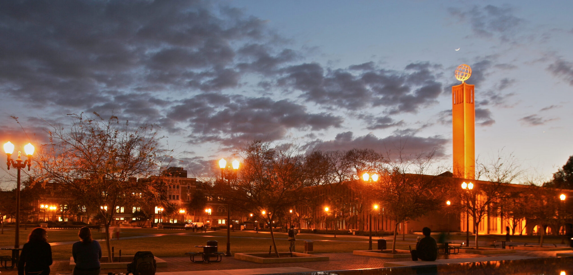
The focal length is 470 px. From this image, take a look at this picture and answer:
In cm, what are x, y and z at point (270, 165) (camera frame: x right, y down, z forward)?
(-89, 162, 2672)

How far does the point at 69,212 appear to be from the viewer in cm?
2856

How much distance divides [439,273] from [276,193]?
7642 mm

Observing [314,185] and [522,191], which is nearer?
[522,191]

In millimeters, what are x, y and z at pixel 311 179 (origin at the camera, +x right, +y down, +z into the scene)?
(3179, 5394, 60188)

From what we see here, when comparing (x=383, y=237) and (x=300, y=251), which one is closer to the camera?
(x=300, y=251)

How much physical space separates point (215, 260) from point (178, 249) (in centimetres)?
826

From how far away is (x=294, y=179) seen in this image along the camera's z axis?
21328 mm

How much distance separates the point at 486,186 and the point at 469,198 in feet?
9.06

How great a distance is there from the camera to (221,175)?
22.2 metres

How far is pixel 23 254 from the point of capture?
8680 millimetres

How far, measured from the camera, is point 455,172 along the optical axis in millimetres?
48344

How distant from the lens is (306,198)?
23828 mm

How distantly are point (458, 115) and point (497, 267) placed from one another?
60.4 m

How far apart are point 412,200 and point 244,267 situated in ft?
32.9

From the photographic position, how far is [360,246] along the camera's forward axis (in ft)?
106

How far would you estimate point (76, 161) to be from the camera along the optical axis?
15891mm

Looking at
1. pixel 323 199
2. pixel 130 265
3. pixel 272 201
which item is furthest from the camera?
pixel 323 199

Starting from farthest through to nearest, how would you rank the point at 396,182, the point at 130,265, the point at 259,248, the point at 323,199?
the point at 323,199
the point at 259,248
the point at 396,182
the point at 130,265

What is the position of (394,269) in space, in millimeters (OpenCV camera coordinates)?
(3819, 4668, 16594)

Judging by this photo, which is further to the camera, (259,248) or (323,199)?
(323,199)

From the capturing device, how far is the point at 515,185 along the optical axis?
204 feet

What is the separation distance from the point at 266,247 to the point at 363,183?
7622 mm
